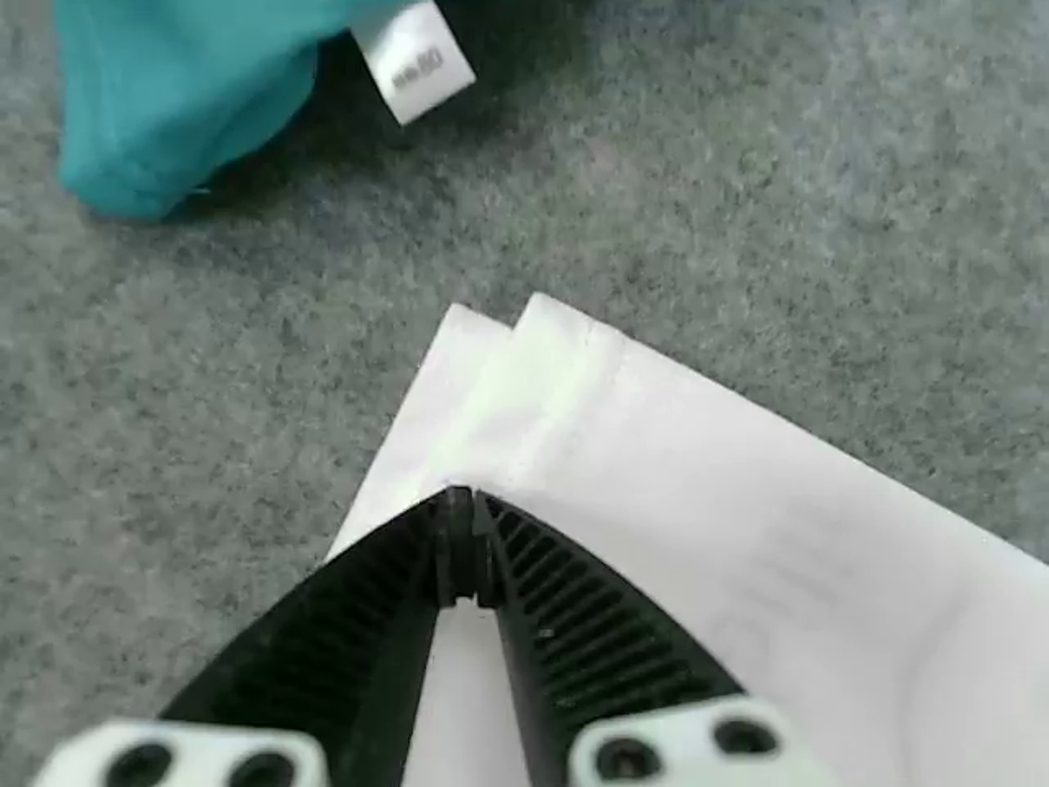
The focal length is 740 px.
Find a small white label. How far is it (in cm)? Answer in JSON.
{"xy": [408, 64], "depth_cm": 11.1}
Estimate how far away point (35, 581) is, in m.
0.130
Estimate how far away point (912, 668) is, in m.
0.143
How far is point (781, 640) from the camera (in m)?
0.141
